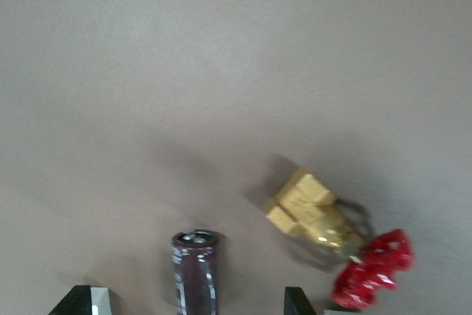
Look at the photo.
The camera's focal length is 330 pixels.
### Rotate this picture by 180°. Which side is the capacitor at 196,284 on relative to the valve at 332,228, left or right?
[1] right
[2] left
[1] right

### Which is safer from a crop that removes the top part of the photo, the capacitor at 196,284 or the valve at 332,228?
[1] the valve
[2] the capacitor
[2] the capacitor

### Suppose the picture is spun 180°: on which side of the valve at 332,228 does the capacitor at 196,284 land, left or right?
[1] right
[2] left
[1] right

